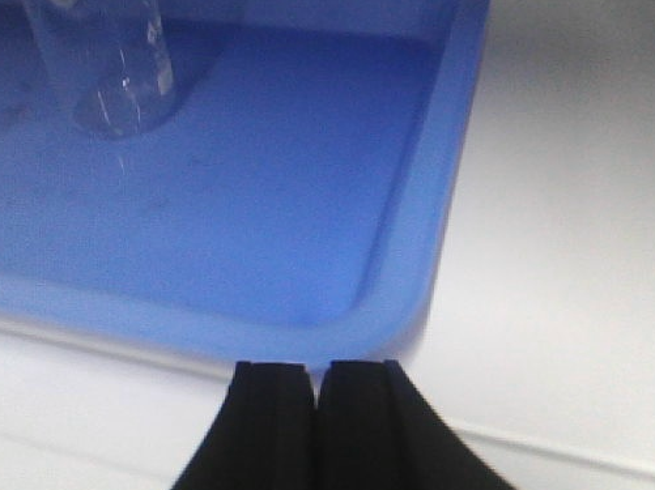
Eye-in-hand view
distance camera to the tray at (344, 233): 24.1 cm
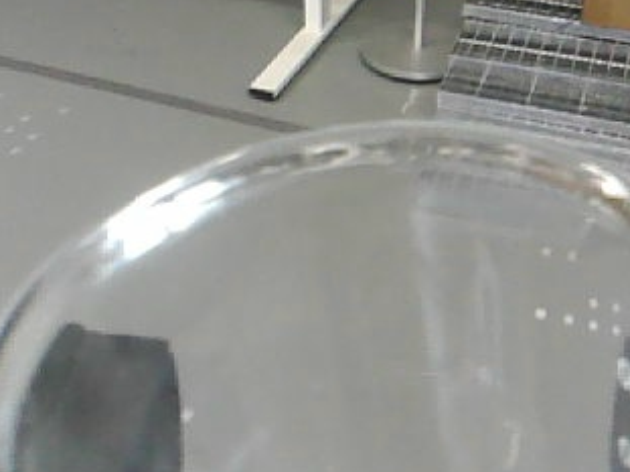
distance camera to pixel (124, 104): 213.1 cm
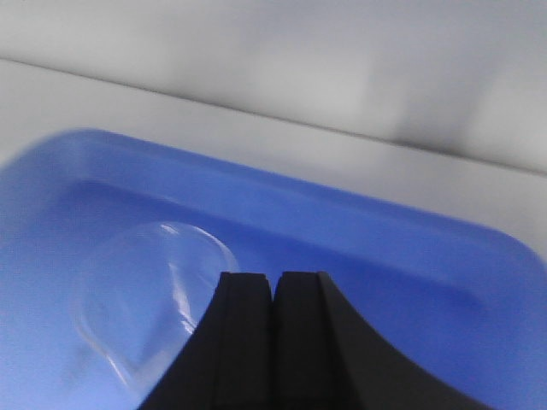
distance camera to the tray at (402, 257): 23.4 cm
